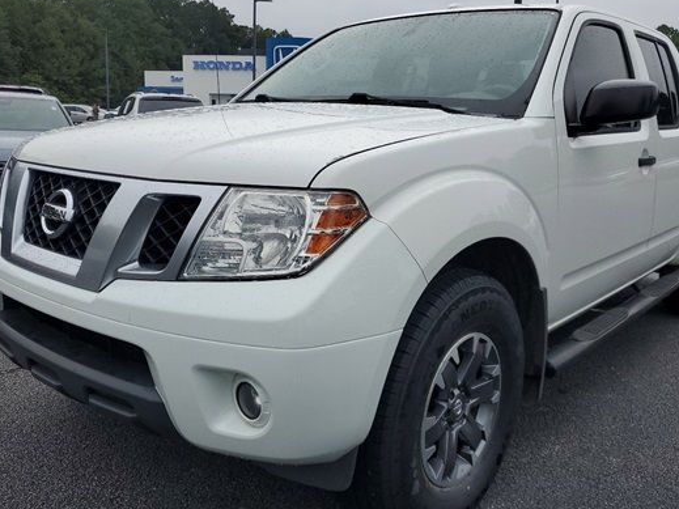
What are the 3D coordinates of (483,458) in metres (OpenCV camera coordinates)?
(0.48, 0.68, 2.24)

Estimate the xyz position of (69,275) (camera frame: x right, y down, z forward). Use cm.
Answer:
(-77, 6, 190)

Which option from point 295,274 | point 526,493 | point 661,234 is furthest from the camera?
point 661,234

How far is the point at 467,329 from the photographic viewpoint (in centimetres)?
200

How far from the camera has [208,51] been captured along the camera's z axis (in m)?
76.0

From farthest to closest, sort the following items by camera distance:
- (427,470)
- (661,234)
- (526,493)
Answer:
(661,234) > (526,493) > (427,470)

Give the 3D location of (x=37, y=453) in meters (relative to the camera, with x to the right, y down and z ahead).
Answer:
(-1.17, 0.77, 2.59)

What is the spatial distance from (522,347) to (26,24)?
80.6 metres

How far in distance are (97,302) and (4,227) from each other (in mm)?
706

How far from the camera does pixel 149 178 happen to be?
1787 millimetres

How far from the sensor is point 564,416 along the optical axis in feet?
9.91

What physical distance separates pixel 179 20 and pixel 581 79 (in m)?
74.4

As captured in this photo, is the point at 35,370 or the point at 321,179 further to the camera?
the point at 35,370

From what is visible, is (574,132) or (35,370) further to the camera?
(574,132)

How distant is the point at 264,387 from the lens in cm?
161

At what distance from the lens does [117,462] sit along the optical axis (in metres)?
2.53

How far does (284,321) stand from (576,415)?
199 cm

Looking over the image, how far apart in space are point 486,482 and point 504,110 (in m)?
1.32

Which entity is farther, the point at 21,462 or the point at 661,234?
the point at 661,234

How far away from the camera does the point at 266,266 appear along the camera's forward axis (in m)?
1.67

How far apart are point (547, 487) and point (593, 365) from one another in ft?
4.69

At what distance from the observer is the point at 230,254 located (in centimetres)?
168

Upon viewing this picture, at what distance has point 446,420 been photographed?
2076 mm
